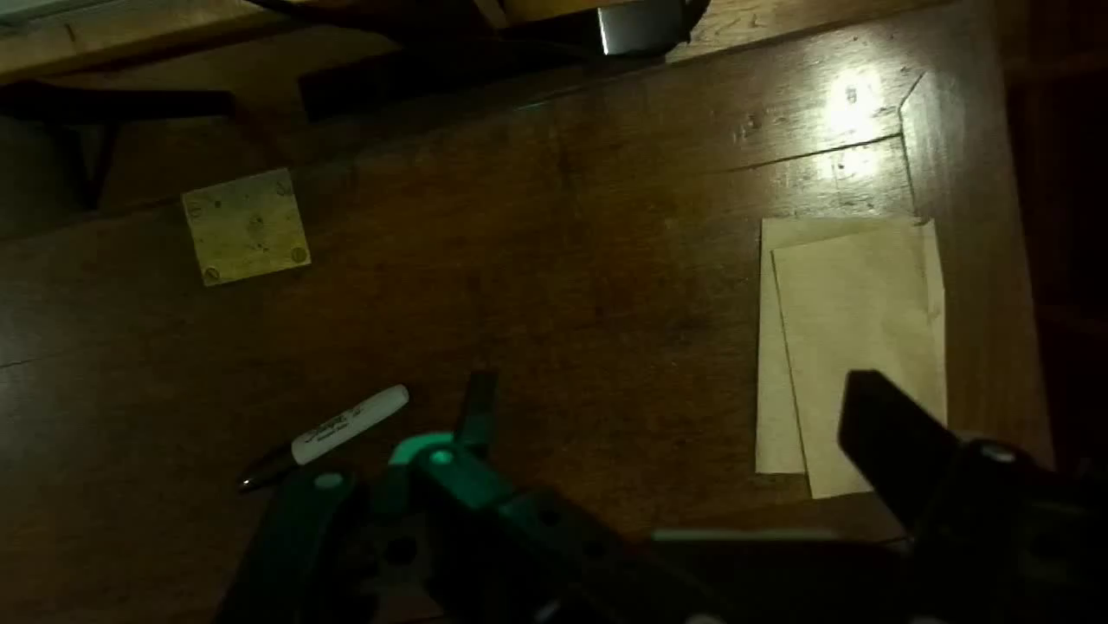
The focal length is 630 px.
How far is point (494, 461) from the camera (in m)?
0.433
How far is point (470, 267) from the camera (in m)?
0.409
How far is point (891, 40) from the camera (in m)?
0.364
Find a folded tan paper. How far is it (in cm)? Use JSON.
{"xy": [832, 347], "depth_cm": 39.9}
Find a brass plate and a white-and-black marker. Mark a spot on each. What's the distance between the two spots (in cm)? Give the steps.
Brass plate: pixel (246, 226), depth ≈ 41.7 cm
White-and-black marker: pixel (350, 422), depth ≈ 42.4 cm
Difference in the image plane ≈ 14.6 cm
Depth difference = 42.4 - 41.7 = 0.7 cm
Distance = √(difference in the image plane² + depth difference²) = √(14.6² + 0.7²) = 14.6 cm
